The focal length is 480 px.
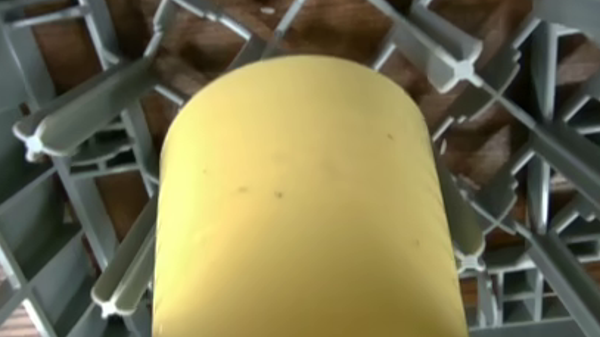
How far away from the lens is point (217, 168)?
0.301ft

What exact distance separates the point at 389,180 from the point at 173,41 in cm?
13.7

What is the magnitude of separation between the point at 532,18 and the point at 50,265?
0.680 ft

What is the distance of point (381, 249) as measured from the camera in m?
0.08

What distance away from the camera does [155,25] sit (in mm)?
170

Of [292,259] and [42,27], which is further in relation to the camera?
[42,27]

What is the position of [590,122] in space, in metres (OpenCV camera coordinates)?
(0.114, -0.018, 0.187)

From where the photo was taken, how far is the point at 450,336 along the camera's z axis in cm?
8.1

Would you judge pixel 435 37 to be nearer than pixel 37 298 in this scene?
Yes

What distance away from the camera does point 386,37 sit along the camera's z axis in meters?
0.19

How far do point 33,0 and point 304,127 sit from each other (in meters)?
0.14

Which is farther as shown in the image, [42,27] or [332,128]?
[42,27]

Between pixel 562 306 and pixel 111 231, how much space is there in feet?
0.72

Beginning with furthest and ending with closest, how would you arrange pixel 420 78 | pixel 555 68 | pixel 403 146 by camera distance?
pixel 420 78
pixel 555 68
pixel 403 146

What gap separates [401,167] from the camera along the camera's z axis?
95mm

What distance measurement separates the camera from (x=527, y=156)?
0.19 m

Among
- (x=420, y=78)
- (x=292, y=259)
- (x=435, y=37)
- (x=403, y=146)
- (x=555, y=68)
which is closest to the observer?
(x=292, y=259)

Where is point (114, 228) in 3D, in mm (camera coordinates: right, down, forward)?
(-91, 30, 233)

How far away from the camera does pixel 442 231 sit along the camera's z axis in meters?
0.10

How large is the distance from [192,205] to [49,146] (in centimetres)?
5.1

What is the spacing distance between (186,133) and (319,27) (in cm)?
10.6

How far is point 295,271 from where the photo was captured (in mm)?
76

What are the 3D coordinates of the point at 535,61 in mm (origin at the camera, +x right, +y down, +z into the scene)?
(90, -41, 184)
